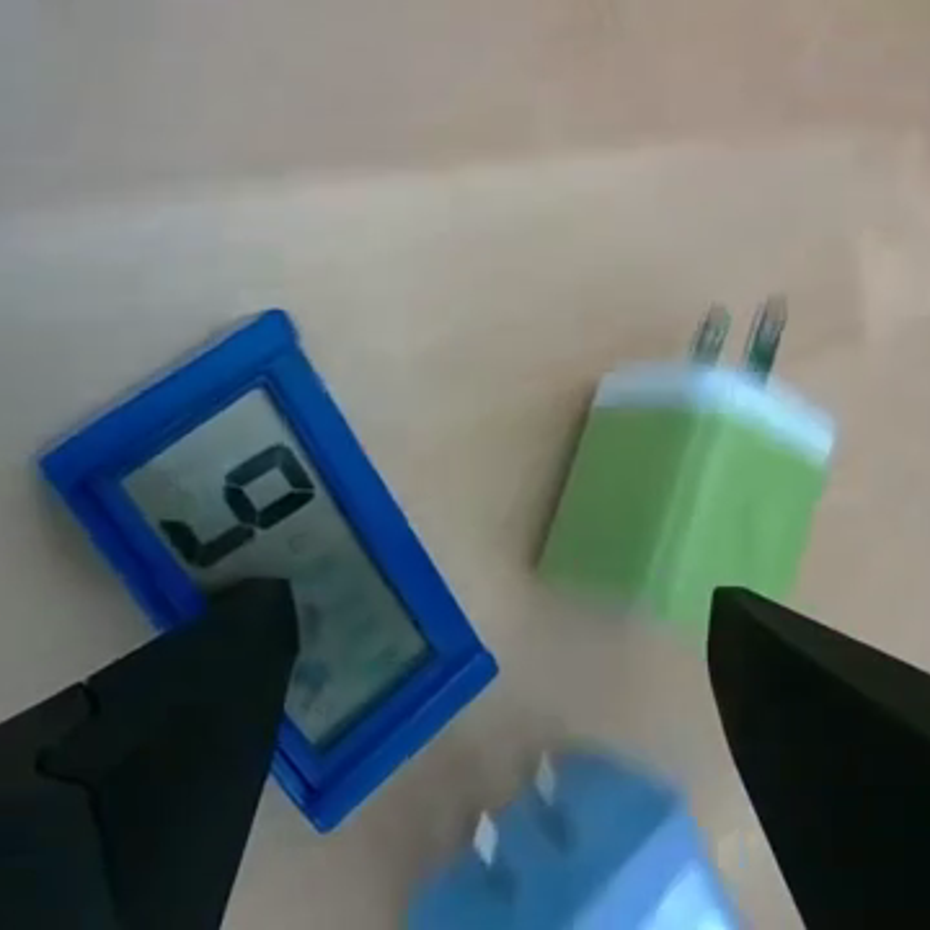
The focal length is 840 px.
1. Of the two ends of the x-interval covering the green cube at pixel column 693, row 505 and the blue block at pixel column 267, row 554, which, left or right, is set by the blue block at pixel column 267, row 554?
Left.
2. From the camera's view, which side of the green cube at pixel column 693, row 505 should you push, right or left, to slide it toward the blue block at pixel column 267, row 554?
Right.
